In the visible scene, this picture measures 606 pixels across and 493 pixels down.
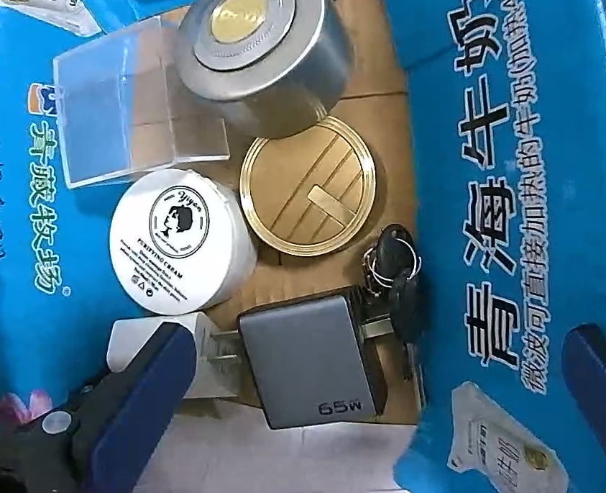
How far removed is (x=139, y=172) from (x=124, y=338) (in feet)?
0.28

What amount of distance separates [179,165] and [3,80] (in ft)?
0.37

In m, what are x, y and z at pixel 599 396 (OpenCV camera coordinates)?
(0.066, 0.037, 0.080)

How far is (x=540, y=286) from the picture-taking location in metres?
0.13

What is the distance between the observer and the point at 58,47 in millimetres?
209

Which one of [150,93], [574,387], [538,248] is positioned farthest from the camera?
[150,93]

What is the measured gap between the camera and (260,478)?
23.1 cm

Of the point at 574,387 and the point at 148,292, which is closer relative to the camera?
the point at 574,387

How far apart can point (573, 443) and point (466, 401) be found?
0.07 metres

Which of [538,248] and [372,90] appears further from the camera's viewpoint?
[372,90]

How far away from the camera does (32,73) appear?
197mm

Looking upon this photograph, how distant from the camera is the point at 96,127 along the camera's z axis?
7.38 inches

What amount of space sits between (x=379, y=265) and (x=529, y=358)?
0.08 meters

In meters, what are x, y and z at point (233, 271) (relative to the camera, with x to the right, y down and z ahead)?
(-0.033, 0.012, 0.211)

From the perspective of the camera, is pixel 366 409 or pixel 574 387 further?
pixel 366 409

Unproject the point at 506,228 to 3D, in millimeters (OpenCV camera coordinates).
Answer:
(71, -5, 144)

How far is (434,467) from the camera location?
197mm

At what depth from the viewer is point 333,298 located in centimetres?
19.7

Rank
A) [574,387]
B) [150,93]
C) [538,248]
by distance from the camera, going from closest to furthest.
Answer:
[574,387] → [538,248] → [150,93]

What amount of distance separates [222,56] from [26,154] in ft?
0.41

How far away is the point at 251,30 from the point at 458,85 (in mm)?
87

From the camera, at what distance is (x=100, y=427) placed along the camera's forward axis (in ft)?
0.24

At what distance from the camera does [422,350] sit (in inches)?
8.30
